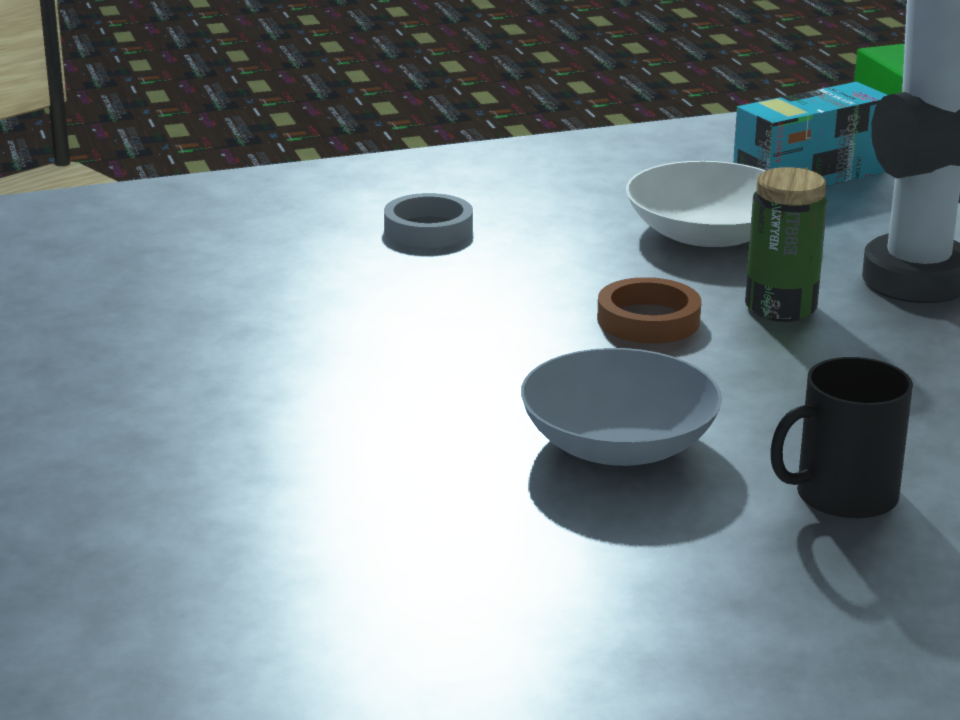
Checking: how far is the box at pixel (811, 133) from my camera right now? I need it in feet. A rough figure will do. -> 7
What distance separates the point at (688, 327) from the camera? I need it in feet. A rough figure will do. -> 6
please estimate depth for the mug at pixel (849, 437)
I need it in feet. A rough figure will do. -> 5
Distance of the point at (845, 88) from camera < 10 feet? -> Yes.
